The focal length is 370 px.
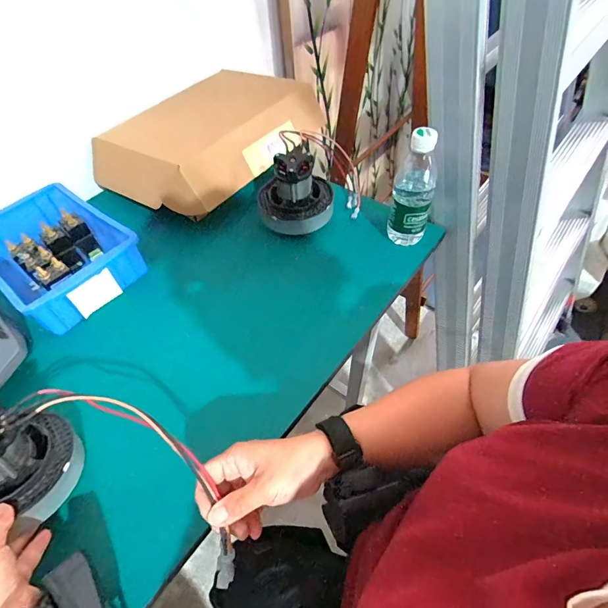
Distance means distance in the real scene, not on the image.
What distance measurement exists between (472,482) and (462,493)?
0.036 ft

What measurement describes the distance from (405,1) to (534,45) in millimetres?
656

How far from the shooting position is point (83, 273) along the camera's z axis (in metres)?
0.516

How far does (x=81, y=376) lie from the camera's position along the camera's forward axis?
0.476 m

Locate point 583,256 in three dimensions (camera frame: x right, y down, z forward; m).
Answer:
(0.963, -0.164, 1.277)

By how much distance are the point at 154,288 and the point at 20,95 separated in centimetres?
64.8

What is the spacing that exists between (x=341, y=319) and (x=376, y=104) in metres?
1.202

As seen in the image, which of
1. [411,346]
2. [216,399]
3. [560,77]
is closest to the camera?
[216,399]

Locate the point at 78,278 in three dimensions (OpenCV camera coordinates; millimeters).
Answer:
(-313, -36, 514)

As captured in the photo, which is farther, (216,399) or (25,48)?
(25,48)

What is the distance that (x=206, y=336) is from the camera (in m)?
0.536

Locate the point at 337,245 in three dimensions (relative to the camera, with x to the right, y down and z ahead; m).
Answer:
(0.056, -0.097, 0.616)

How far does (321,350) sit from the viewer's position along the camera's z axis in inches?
20.78

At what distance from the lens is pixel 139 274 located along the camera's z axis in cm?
57.8

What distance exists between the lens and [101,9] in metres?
0.766

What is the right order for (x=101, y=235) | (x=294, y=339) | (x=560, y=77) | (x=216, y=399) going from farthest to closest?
1. (x=560, y=77)
2. (x=101, y=235)
3. (x=294, y=339)
4. (x=216, y=399)

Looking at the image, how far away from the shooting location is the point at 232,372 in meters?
0.500

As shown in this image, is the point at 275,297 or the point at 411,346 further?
the point at 411,346

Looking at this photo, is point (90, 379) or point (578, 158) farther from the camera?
point (578, 158)

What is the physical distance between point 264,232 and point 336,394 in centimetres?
71.0

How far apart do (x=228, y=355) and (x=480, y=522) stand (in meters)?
0.366

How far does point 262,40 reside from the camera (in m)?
0.915

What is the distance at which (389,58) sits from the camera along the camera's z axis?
1378 millimetres
